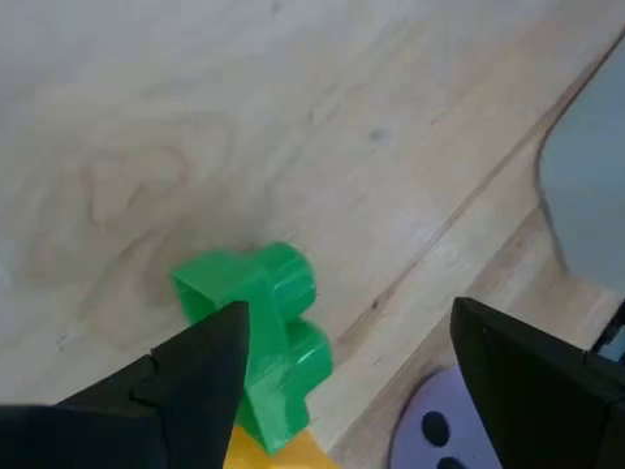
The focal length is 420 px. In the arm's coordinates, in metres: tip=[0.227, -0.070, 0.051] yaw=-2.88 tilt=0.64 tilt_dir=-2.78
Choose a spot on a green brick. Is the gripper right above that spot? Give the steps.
Green brick: at (261, 332)
Spot straight below the gripper: (293, 282)
Offset right in the image ≈ -0.013 m
Offset up in the image ≈ -0.011 m
Image right, in the arm's axes = (cos(yaw), sin(yaw)) = (cos(-2.88), sin(-2.88)) = (-0.966, -0.259)
Image up, in the arm's axes = (-sin(yaw), cos(yaw)) = (0.259, -0.966)
Move = offset right × image right + offset up × image up = -0.013 × (-0.966, -0.259) + (-0.011) × (0.259, -0.966) = (0.010, 0.014) m
Goal = tip + move = (0.227, -0.070) + (0.010, 0.014) = (0.237, -0.056) m
Distance to move = √(0.010² + 0.014²) = 0.017 m
Lined up (within 0.02 m)? 0.017 < 0.02, so yes
